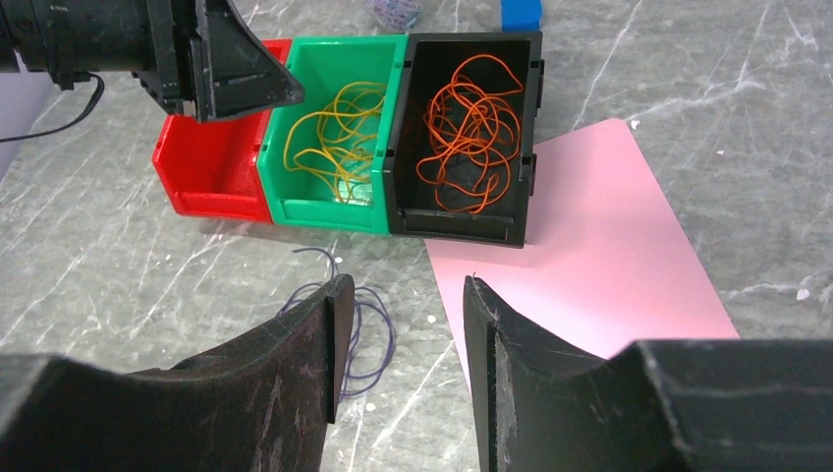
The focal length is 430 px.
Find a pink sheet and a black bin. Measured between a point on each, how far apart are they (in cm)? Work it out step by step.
Pink sheet: pixel (605, 279), depth: about 36.8 cm
Black bin: pixel (441, 51), depth: about 39.0 cm
Offset across the image: about 25.0 cm
Depth offset = 39.0 - 36.8 = 2.2 cm
Total distance = sqrt(offset across the image^2 + depth offset^2) = sqrt(25.0^2 + 2.2^2) = 25.1 cm
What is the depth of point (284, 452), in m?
0.08
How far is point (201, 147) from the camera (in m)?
0.46
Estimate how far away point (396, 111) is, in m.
0.37
